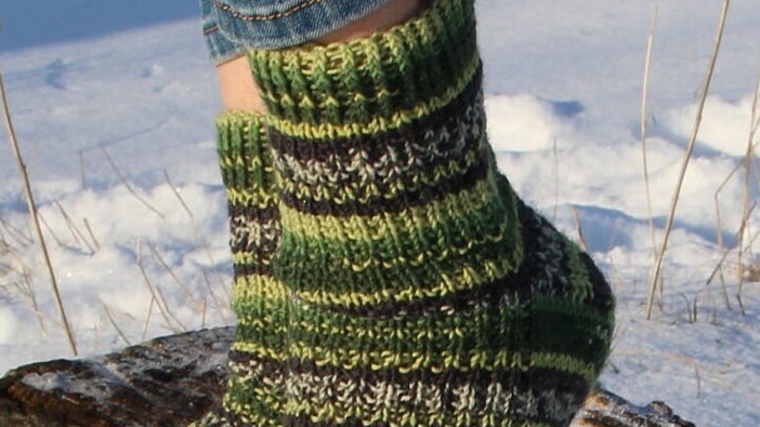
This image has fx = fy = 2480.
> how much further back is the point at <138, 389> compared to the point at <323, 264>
31.2 cm
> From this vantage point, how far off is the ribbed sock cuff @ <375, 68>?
101.6 cm
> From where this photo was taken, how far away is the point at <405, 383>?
110.0 cm
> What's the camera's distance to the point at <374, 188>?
104.6 cm
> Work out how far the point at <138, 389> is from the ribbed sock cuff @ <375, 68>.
42.0 cm
